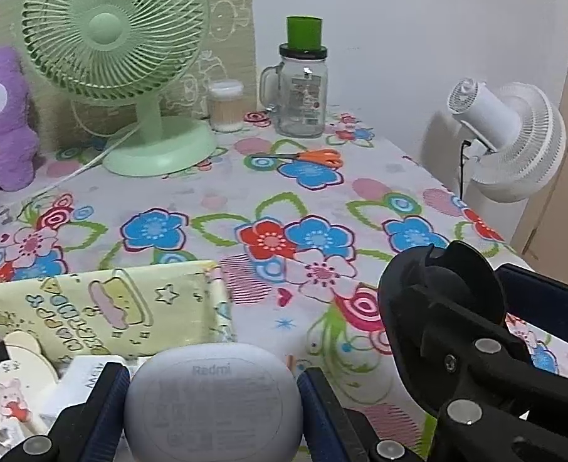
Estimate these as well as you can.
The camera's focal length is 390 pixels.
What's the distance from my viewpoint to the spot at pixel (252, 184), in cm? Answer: Approximately 47.8 centimetres.
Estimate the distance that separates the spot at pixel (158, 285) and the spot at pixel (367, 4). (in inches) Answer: ~26.8 inches
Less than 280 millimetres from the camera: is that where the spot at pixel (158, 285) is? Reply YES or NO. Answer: YES
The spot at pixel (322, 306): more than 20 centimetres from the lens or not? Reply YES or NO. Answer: YES
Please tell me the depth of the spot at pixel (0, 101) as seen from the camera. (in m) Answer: Somewhere near 0.411 metres.
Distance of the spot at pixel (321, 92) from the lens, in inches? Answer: I'd estimate 22.1 inches.
